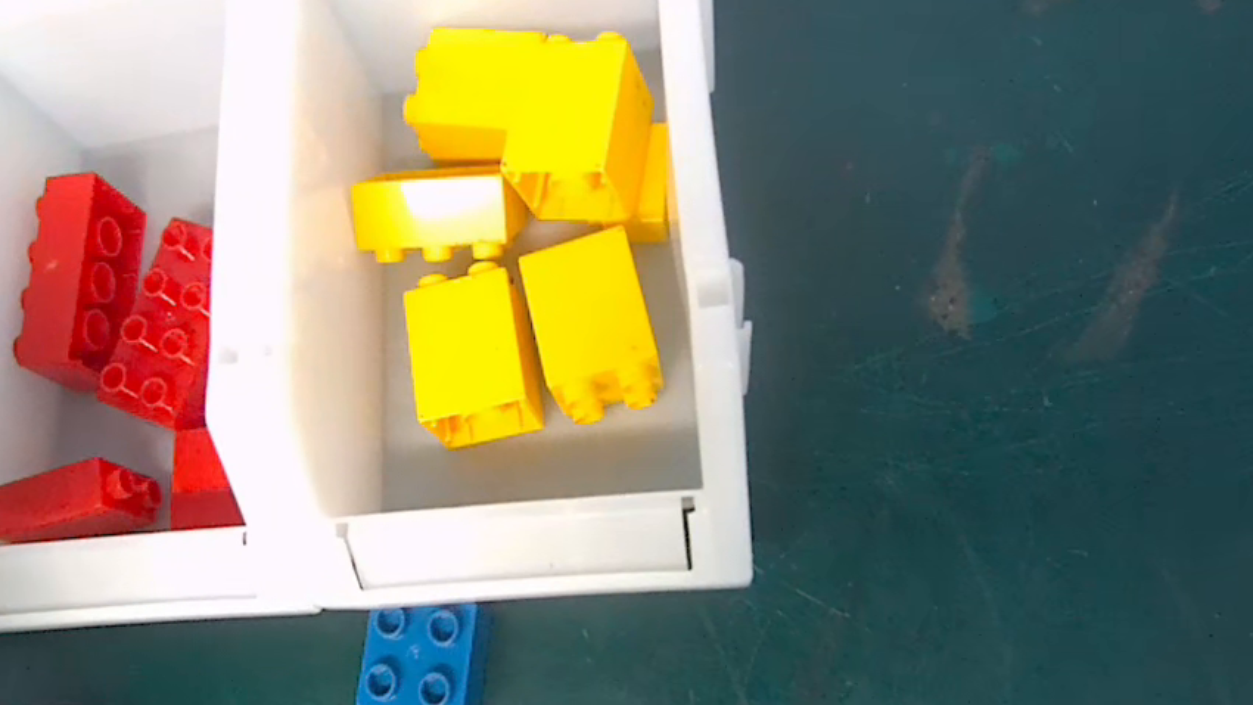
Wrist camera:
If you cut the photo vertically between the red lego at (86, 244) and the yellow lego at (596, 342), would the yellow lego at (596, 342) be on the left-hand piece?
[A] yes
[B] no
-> B
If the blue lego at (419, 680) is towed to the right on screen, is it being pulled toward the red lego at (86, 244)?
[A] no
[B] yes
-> A
